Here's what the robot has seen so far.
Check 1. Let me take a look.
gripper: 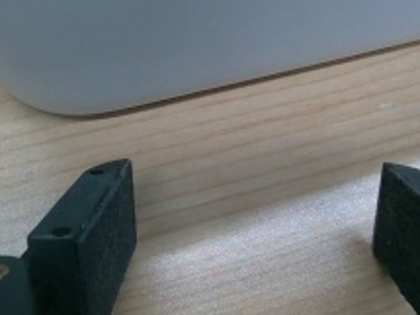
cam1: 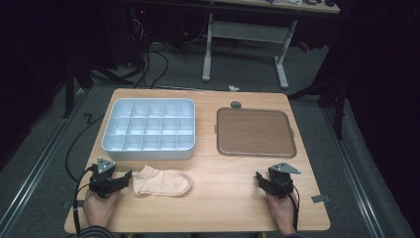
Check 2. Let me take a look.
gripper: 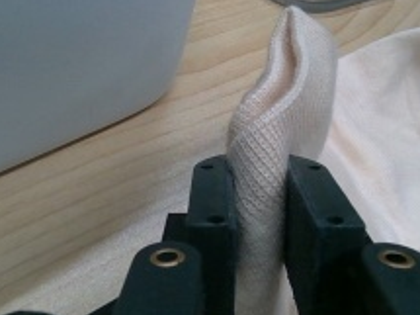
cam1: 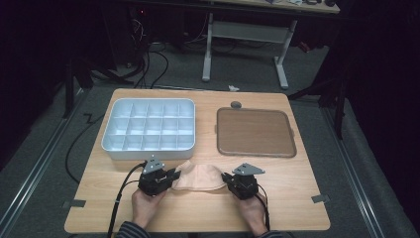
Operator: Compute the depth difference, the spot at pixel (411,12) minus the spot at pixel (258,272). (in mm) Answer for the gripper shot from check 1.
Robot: 21 millimetres, approximately.
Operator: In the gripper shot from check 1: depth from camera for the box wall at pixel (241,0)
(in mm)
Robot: Approximately 100 millimetres.
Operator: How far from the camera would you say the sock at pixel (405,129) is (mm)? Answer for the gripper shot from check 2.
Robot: The sock at pixel (405,129) sits about 187 millimetres away.
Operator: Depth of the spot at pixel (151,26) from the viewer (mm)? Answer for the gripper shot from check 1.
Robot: The camera is 99 millimetres from the spot at pixel (151,26).
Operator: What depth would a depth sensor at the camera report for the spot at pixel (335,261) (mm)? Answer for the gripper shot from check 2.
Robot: The spot at pixel (335,261) sits about 76 millimetres away.
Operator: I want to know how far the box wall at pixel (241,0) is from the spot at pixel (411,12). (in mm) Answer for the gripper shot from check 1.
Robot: Around 57 millimetres.
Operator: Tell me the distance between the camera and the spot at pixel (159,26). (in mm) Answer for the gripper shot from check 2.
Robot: 142 millimetres or so.
